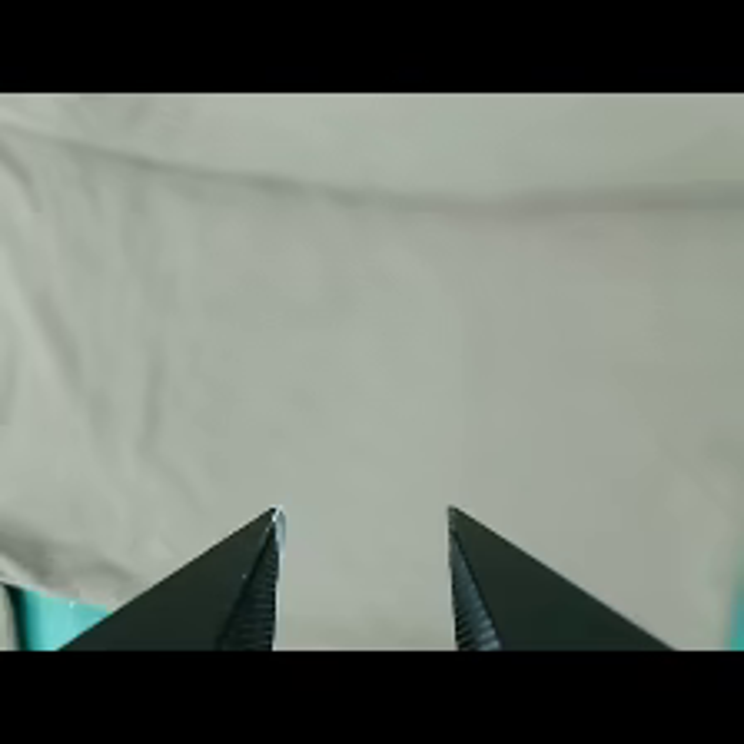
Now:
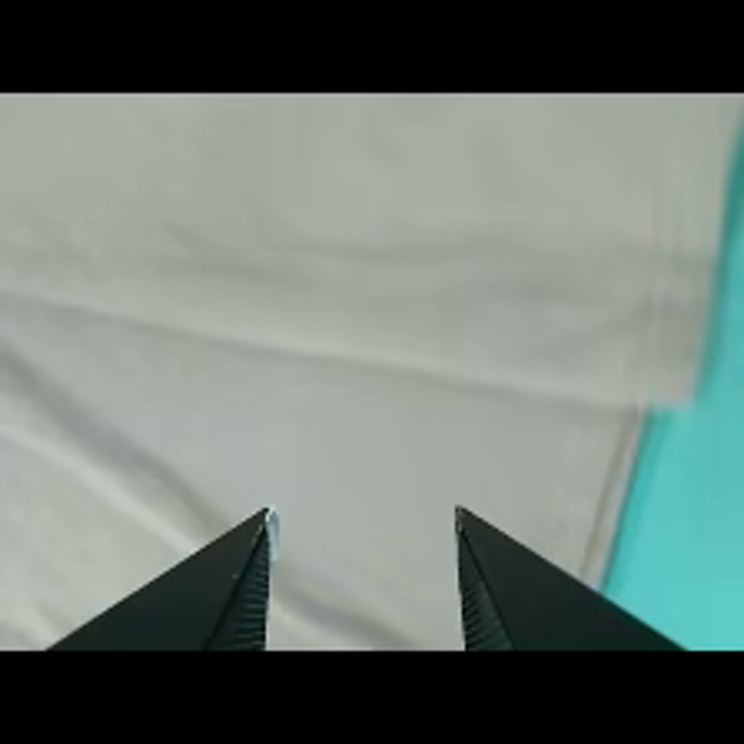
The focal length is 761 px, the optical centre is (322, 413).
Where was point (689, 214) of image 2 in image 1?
out of view
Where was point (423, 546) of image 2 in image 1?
hidden
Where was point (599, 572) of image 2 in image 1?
out of view
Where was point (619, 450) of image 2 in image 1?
out of view
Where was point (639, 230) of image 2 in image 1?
out of view
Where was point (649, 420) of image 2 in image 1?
out of view
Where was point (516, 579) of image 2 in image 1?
on the gripper
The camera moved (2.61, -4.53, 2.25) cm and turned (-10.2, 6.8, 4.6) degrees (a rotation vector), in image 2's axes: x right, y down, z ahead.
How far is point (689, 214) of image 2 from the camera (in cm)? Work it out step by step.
In image 1: out of view, so can't triangulate
Depth ≈ 28.1 cm
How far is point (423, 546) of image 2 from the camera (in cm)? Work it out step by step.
In image 1: hidden, so can't triangulate
Depth ≈ 33.5 cm
